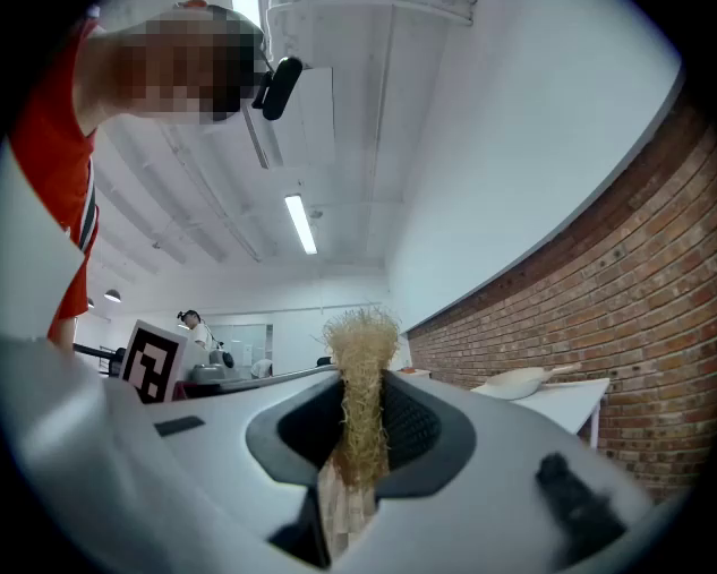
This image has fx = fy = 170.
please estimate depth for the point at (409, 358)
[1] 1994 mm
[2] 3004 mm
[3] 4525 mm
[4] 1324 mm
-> 2
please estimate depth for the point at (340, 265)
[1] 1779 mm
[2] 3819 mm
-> 2
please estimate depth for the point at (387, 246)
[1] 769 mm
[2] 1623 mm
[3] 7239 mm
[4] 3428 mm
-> 4
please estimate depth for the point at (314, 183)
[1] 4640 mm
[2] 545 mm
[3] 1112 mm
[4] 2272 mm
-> 4
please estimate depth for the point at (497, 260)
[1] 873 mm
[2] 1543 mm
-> 1
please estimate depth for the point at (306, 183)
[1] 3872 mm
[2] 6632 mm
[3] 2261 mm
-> 3
